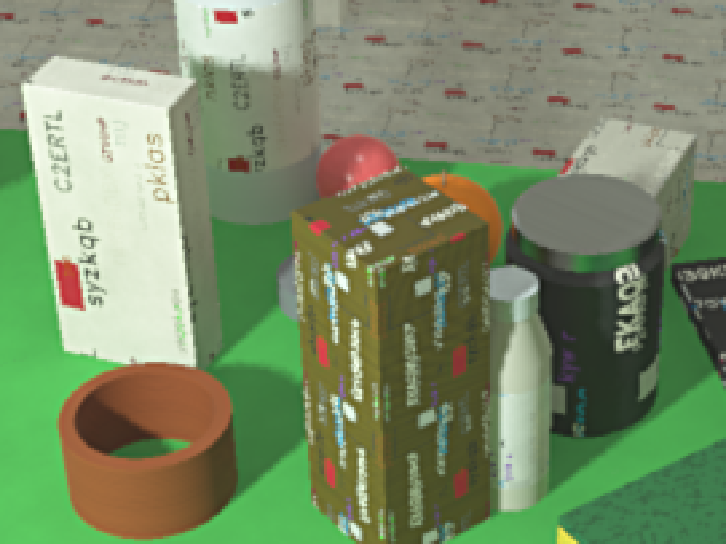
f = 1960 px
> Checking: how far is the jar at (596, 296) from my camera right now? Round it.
103 centimeters
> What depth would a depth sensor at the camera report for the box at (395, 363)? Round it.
94 centimeters
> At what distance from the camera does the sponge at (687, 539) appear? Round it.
97 centimeters
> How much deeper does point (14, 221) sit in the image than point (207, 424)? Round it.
22 centimeters
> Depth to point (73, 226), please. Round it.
112 centimeters
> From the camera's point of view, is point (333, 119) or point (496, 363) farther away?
Point (333, 119)
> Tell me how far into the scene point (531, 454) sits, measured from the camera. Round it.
102 centimeters
